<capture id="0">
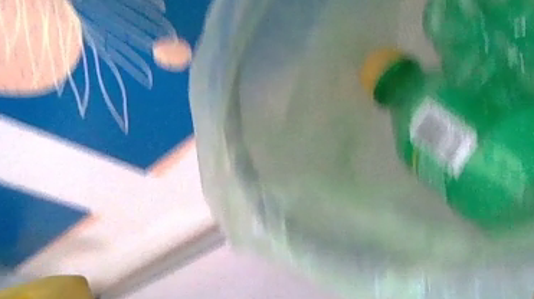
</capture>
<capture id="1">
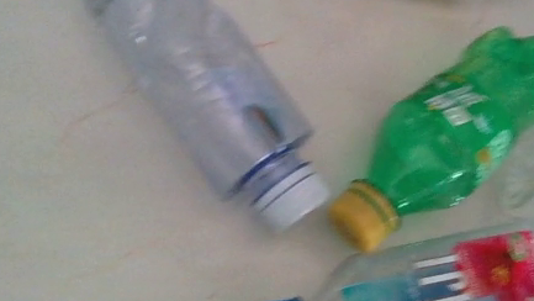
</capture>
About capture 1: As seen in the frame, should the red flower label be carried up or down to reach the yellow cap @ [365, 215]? up
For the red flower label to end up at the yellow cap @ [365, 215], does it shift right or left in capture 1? left
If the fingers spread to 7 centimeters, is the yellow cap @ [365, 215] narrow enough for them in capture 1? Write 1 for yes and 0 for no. 1
